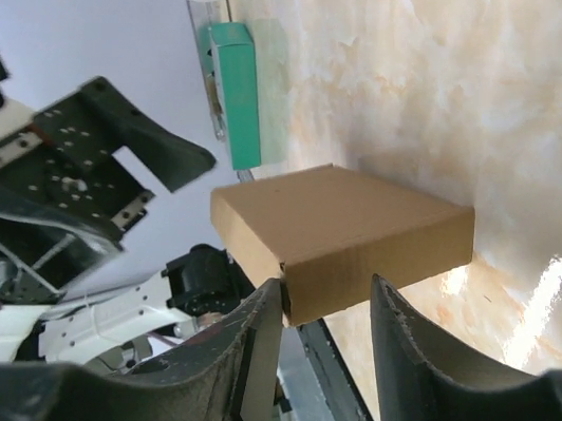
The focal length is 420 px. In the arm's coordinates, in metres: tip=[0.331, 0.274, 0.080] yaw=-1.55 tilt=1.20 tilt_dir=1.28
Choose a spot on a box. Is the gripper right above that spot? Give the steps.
Box: at (322, 228)
Spot straight below the gripper: (335, 283)
Gap right in the image: about -0.026 m
Gap up in the image: about 0.007 m
Image right, in the arm's axes = (cos(yaw), sin(yaw)) = (cos(-1.55), sin(-1.55)) = (0.021, -1.000)
Image up, in the arm's axes = (-sin(yaw), cos(yaw)) = (1.000, 0.021)
Move = gap right * image right + gap up * image up = -0.026 * (0.021, -1.000) + 0.007 * (1.000, 0.021) = (0.006, 0.026) m
Target = tip + move = (0.331, 0.274) + (0.006, 0.026) = (0.337, 0.300) m
Length of the move = sqrt(0.006^2 + 0.026^2) = 0.027 m
Lined up (within 0.02 m)? 0.027 >= 0.02, so no
